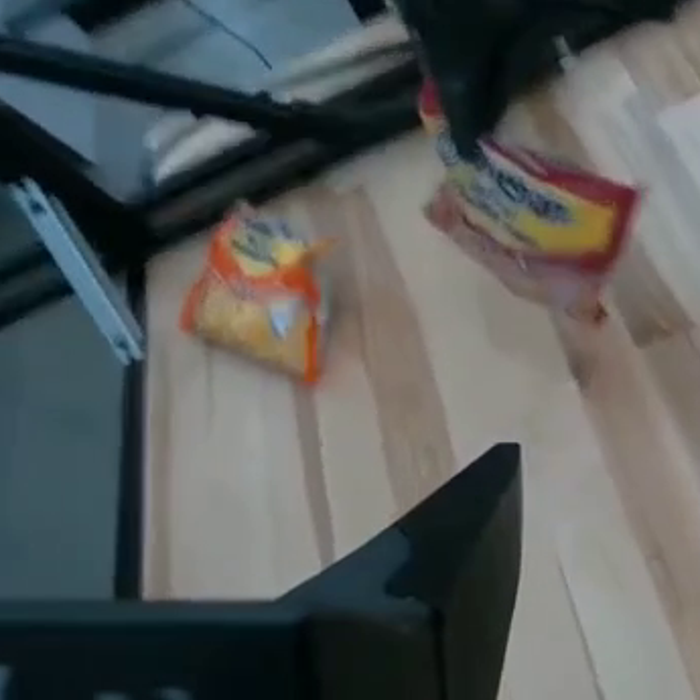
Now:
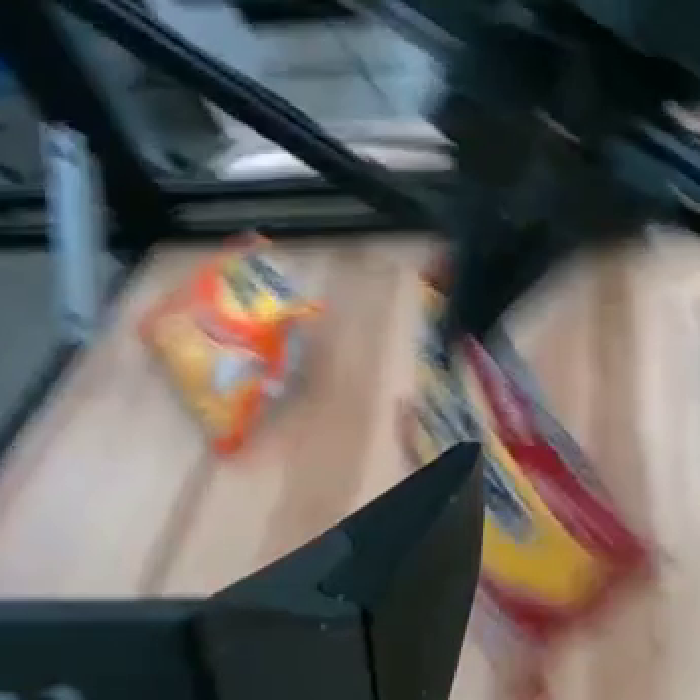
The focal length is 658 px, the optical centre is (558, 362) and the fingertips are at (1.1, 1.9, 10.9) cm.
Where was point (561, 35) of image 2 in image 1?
out of view
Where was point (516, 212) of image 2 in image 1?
[473, 54]
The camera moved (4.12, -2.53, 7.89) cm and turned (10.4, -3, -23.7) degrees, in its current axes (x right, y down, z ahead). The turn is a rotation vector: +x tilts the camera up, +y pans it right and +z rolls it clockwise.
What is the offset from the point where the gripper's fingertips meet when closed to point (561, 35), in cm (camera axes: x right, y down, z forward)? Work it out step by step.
Same point in image 1: out of view, so can't triangulate
Depth by eye ≈ 16.6 cm
Right of the camera = (x − centre x) × depth ÷ focal length = (561 − 558) × 16.6 ÷ 658 = 0.1 cm
Down from the camera = (y − centre y) × depth ÷ focal length = (35 − 362) × 16.6 ÷ 658 = -8.2 cm
From the fingertips = (right, down, depth) − fingertips = (0.1, -8.2, 16.6) − (1.1, 1.9, 10.9) = (-1.0, -10.1, 5.7) cm
Would closing now pinch that exact spot? no
